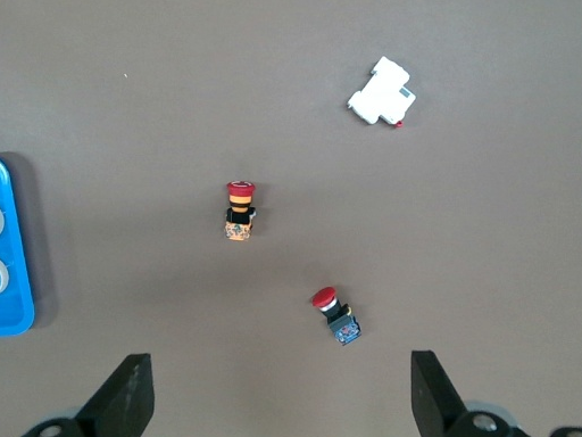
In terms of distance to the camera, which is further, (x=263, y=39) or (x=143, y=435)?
(x=143, y=435)

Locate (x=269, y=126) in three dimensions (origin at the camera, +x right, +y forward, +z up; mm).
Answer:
(-28, 604, 126)

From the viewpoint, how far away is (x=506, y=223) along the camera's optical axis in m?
0.608

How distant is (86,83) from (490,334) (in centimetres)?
67.9

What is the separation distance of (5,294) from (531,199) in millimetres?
780

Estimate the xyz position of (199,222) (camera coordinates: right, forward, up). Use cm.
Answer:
(-13.0, 63.8, -0.5)

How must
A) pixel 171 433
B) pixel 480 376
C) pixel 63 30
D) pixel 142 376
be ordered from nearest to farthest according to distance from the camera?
pixel 142 376
pixel 63 30
pixel 480 376
pixel 171 433

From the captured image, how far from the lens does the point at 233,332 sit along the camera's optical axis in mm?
668

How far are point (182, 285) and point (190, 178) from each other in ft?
0.521

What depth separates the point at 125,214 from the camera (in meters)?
0.643

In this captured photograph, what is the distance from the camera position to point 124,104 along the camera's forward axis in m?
0.611

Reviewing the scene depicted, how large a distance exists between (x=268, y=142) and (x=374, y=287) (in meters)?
0.257

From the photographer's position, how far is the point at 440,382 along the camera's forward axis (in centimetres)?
12.4

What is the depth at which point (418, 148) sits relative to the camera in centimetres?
59.6

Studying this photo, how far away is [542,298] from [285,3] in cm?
55.0

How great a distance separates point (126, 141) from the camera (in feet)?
2.039

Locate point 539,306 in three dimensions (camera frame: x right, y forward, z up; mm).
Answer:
(363, 628, -129)

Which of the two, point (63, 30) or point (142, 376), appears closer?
point (142, 376)

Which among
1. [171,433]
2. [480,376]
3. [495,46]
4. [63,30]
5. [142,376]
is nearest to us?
[142,376]

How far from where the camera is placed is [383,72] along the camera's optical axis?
0.546 meters

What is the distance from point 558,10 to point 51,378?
903 mm

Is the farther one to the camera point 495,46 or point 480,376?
point 480,376

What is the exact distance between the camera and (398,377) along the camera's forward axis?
2.182ft
